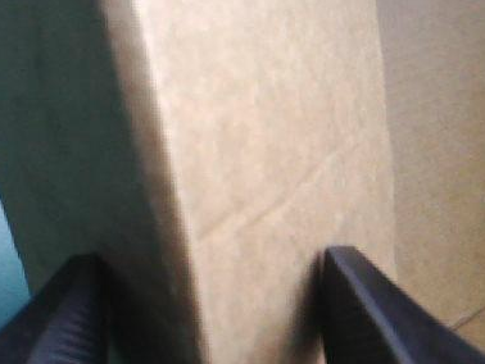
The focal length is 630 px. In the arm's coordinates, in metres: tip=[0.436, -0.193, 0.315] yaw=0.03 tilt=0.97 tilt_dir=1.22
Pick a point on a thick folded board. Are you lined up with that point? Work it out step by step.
Thick folded board: at (252, 85)
Going straight down, the gripper lands at: (216, 296)
Offset right in the picture ≈ -0.007 m (measured parallel to the ground, though from here the point appears right of the landing spot)
Offset up in the picture ≈ 0.028 m
Picture right, in the arm's axes = (cos(yaw), sin(yaw)) = (cos(0.03), sin(0.03)) = (1.000, 0.030)
Picture up, in the arm's axes = (-sin(yaw), cos(yaw)) = (-0.030, 1.000)
Move = offset right × picture right + offset up × picture up = -0.007 × (1.000, 0.030) + 0.028 × (-0.030, 1.000) = (-0.008, 0.028) m
Target = tip + move = (0.436, -0.193) + (-0.008, 0.028) = (0.428, -0.165) m
Distance to move = √((-0.008)² + 0.028²) = 0.029 m
Lined up (within 0.02 m)? 0.029 ≥ 0.02, so no
